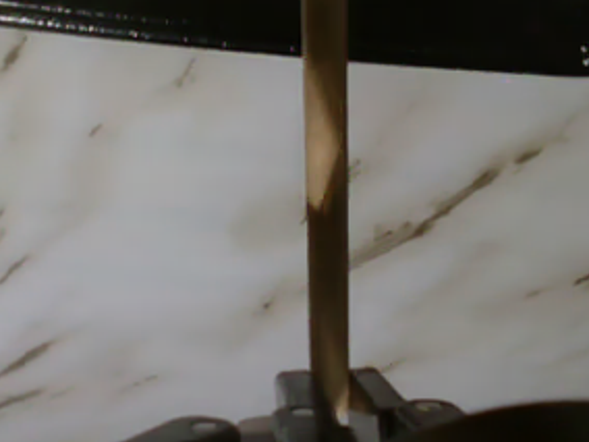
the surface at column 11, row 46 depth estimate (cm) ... 33
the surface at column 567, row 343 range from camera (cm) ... 50
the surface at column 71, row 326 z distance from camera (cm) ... 47
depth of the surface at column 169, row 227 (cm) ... 41
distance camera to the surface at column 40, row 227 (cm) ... 41
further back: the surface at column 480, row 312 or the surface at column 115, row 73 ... surface at column 480, row 312
